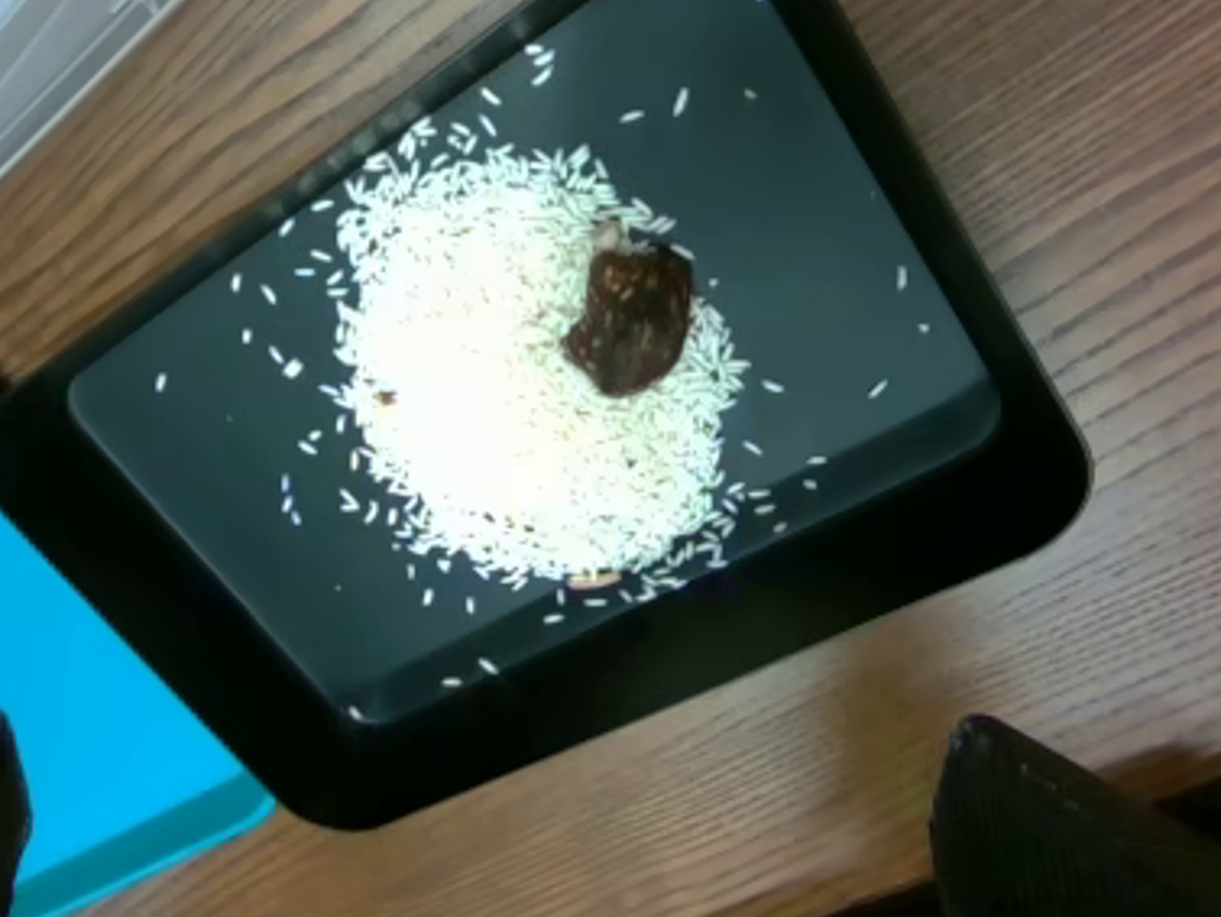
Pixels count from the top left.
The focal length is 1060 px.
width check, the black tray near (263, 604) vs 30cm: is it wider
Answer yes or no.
no
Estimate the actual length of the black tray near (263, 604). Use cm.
27.5cm
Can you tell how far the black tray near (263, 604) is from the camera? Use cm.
37.2cm
